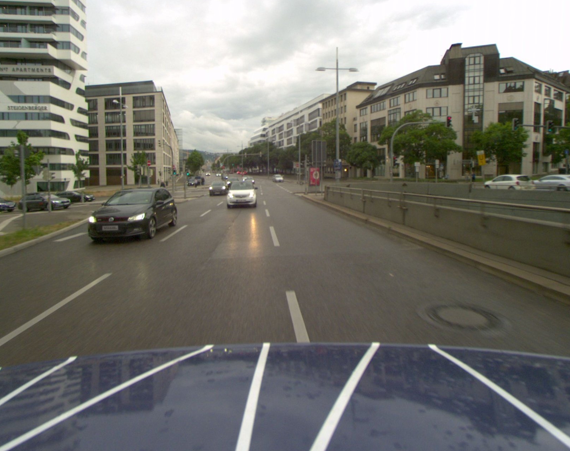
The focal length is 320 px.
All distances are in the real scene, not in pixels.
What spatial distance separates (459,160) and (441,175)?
4302 mm

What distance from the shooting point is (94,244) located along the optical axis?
341 inches

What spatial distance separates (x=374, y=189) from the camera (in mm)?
23563

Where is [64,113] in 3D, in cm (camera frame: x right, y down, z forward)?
(-4272, -2128, 5759)

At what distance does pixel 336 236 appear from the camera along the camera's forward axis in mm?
9283

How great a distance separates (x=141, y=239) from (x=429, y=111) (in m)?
65.4

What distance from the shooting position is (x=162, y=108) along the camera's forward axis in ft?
239

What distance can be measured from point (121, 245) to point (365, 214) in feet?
27.4

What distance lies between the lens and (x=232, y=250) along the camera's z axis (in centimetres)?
784

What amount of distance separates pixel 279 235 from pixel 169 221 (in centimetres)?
380

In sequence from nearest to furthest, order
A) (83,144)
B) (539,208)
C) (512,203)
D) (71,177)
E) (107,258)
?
1. (107,258)
2. (539,208)
3. (512,203)
4. (71,177)
5. (83,144)

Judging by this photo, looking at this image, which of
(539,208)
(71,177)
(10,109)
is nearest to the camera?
(539,208)

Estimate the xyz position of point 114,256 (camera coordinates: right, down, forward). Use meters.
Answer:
(-4.03, 0.71, 7.55)

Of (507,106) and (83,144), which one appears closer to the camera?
(507,106)

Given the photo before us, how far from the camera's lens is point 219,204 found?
21943 millimetres

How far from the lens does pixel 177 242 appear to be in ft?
29.7

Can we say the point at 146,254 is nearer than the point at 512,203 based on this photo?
Yes

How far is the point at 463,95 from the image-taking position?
58.9m

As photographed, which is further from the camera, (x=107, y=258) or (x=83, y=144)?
(x=83, y=144)

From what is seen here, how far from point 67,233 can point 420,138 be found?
5442 cm

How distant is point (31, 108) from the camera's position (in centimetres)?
5294

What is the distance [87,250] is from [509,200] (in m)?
18.9

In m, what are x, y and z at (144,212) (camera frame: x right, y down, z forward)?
(-3.90, -0.36, 8.77)
